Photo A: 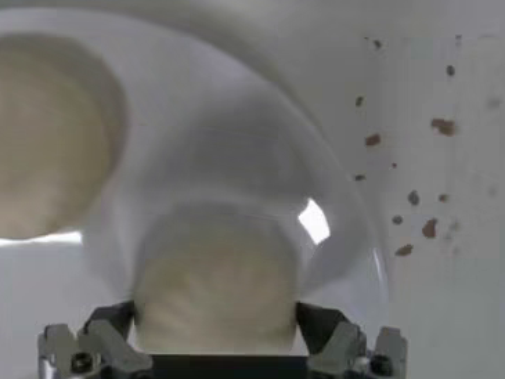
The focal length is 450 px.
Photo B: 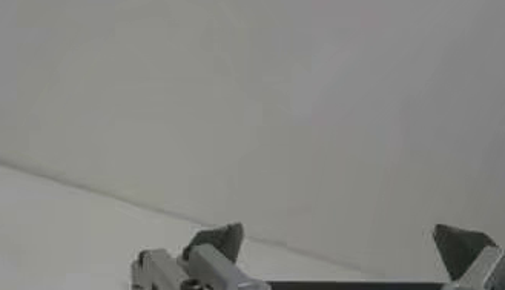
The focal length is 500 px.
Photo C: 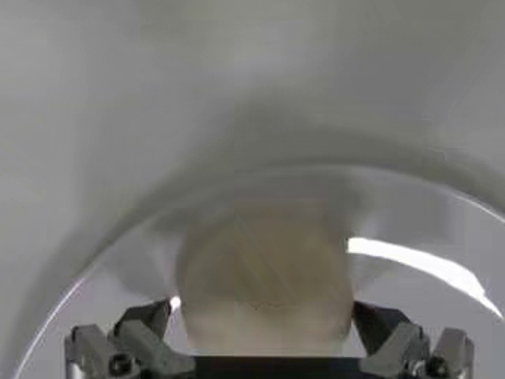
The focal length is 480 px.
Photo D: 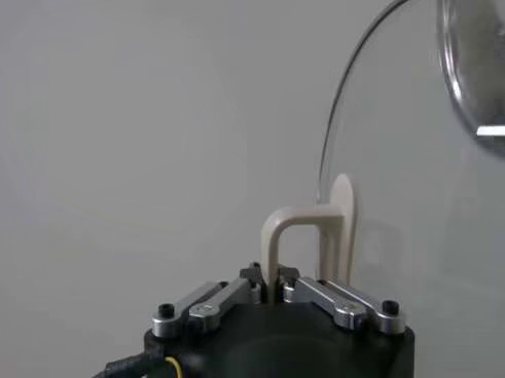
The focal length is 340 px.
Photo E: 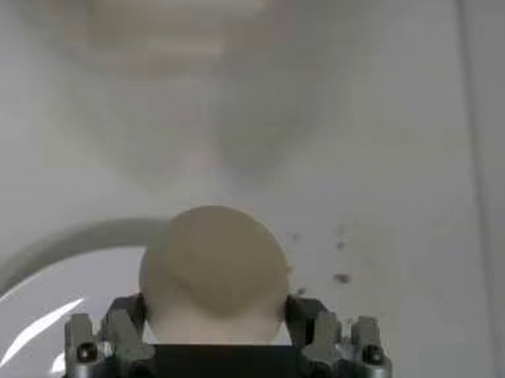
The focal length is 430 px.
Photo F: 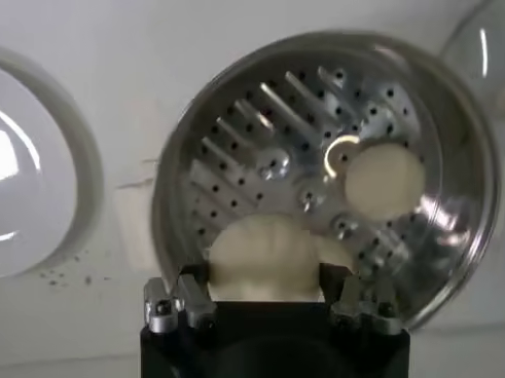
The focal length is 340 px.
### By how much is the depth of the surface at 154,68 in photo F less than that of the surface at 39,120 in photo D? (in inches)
6.9 in.

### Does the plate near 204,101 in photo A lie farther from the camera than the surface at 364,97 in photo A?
No.

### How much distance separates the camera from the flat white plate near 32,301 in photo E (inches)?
12.4 in.

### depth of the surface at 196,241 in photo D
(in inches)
23.1 in.

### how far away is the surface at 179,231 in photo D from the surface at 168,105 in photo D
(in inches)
8.6 in.

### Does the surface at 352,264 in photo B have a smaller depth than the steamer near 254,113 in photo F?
No.

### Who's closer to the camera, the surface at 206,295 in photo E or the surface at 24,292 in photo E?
The surface at 206,295 in photo E.

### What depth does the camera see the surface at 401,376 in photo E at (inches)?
16.4 in.

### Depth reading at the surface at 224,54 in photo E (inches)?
16.1 in.

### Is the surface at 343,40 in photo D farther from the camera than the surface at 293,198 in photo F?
Yes.

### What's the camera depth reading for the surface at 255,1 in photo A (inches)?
9.2 in.

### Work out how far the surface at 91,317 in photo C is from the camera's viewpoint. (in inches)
8.7 in.

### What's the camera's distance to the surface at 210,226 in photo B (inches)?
22.6 in.

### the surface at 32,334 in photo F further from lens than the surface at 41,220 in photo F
Yes.

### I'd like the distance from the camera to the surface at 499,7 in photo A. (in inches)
10.4 in.

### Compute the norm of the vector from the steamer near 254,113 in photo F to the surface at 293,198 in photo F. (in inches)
3.8 in.

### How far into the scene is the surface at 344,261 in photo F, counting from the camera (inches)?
13.9 in.

